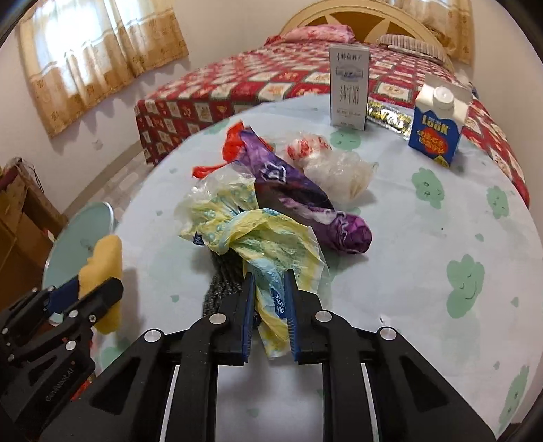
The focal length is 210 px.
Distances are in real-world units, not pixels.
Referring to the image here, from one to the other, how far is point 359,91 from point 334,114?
57mm

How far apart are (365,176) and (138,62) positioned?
2.065 meters

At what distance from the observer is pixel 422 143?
0.230 metres

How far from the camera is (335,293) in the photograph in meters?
0.149

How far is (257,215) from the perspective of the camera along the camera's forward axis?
12.5 cm

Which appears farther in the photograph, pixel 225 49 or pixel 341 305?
pixel 225 49

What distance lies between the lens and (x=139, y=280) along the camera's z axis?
0.172m

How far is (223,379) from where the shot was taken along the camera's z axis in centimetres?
11.5

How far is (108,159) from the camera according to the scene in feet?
4.929

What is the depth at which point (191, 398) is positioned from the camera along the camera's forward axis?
3.9 cm

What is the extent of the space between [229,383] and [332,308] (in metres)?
0.091

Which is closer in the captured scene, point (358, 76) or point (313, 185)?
point (313, 185)

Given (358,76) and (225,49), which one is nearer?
(358,76)

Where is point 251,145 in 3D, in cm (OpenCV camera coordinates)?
(-1.8, -6.9, 18.7)

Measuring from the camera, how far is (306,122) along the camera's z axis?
0.311m

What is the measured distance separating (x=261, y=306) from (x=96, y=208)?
35.6 centimetres

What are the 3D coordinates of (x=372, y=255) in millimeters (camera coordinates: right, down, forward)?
(84, 28, 163)

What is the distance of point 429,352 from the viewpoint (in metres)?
0.102

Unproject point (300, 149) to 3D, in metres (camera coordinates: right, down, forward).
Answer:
(0.030, -0.071, 0.206)

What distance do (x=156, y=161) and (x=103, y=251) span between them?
1.271 meters

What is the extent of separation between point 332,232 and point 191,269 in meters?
0.123

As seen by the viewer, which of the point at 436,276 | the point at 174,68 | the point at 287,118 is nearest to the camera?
the point at 436,276

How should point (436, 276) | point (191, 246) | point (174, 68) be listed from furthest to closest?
point (174, 68), point (191, 246), point (436, 276)
